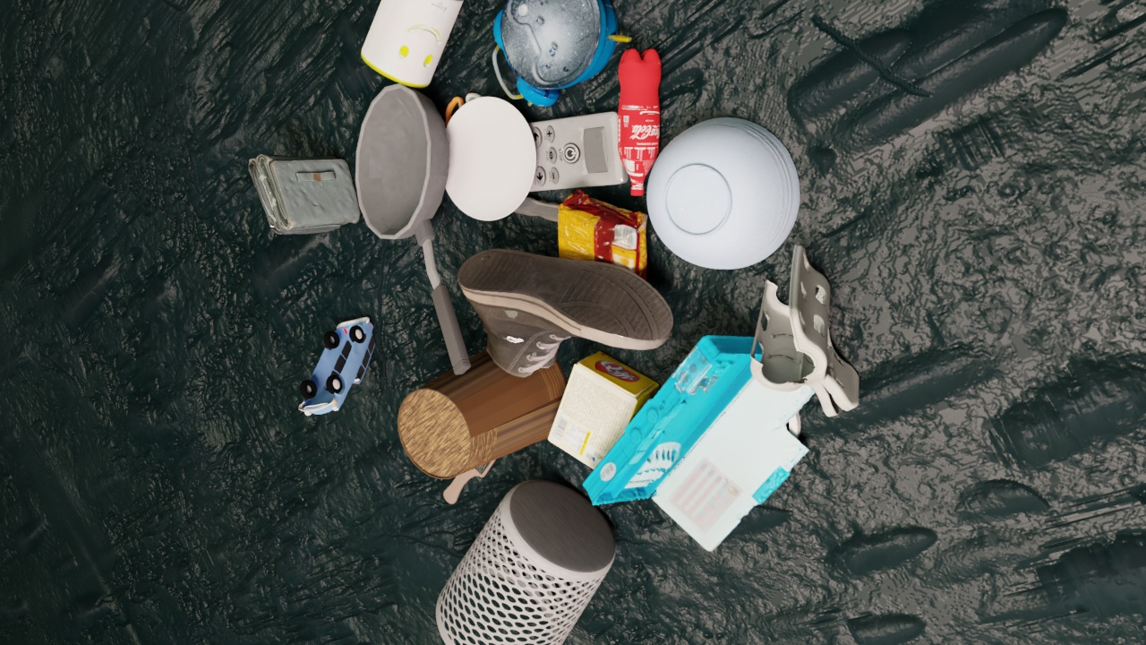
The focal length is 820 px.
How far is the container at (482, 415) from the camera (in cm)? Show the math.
Endpoints: (401, 444), (565, 377)
Actual size ≈ 20.0 cm
Size in pixels = √((565 − 401)² + (444 − 377)²) = 177 px
Depth = focal length × actual size ÷ size in pixels = 820 × 20.0 ÷ 177 = 92.7 cm
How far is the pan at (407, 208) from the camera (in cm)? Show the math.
Endpoints: (426, 96), (453, 372)
Actual size ≈ 31.4 cm
Size in pixels = √((453 − 426)² + (372 − 96)²) = 277 px
Depth = focal length × actual size ÷ size in pixels = 820 × 31.4 ÷ 277 = 93.0 cm
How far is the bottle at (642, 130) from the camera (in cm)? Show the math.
Endpoints: (639, 51), (635, 196)
Actual size ≈ 14.4 cm
Size in pixels = √((639 − 635)² + (196 − 51)²) = 145 px
Depth = focal length × actual size ÷ size in pixels = 820 × 14.4 ÷ 145 = 81.4 cm
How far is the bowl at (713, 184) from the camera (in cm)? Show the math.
Endpoints: (645, 193), (800, 193)
Actual size ≈ 14.8 cm
Size in pixels = 800 − 645 = 155 px
Depth = focal length × actual size ÷ size in pixels = 820 × 14.8 ÷ 155 = 78.3 cm
